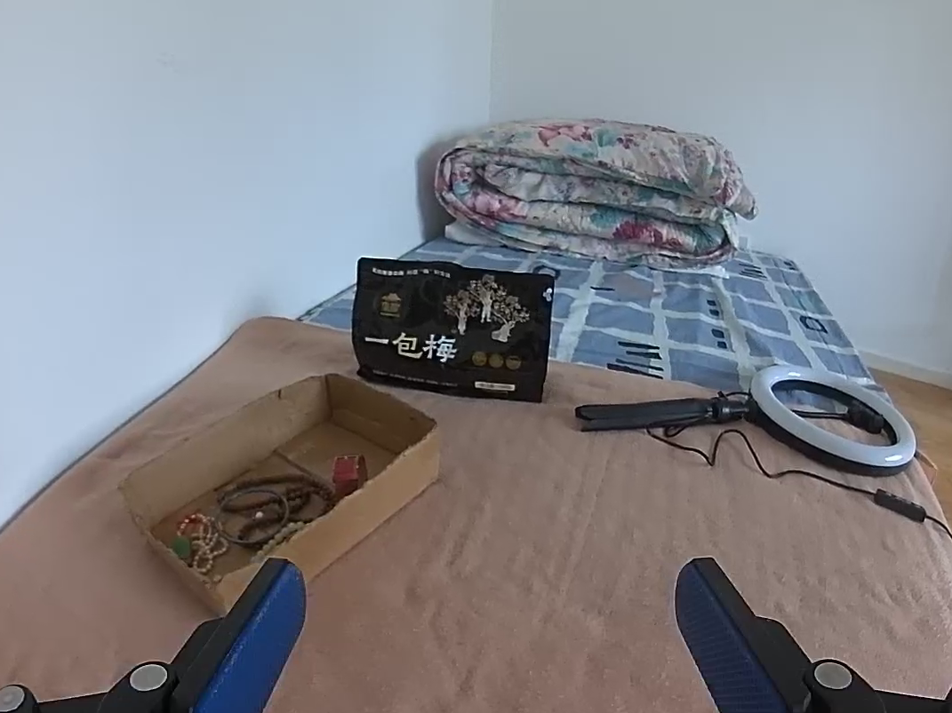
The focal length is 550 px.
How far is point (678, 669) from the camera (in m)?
0.341
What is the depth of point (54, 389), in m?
0.468
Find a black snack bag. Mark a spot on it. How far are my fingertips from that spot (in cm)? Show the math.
Where the fingertips would meet: pixel (494, 567), depth ≈ 12.9 cm
Black snack bag: pixel (454, 328), depth ≈ 62.6 cm
Ahead = object depth - fingertip depth = 62.6 - 12.9 = 49.7 cm
Right of the fingertips ≈ -4.1 cm
Down from the fingertips ≈ -13.8 cm
Total distance = sqrt(ahead^2 + right^2 + down^2) = sqrt(49.7^2 + (-4.1)^2 + (-13.8)^2) = 51.7 cm
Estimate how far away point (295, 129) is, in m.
0.766
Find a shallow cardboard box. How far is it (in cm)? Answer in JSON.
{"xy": [296, 429], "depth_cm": 55.4}
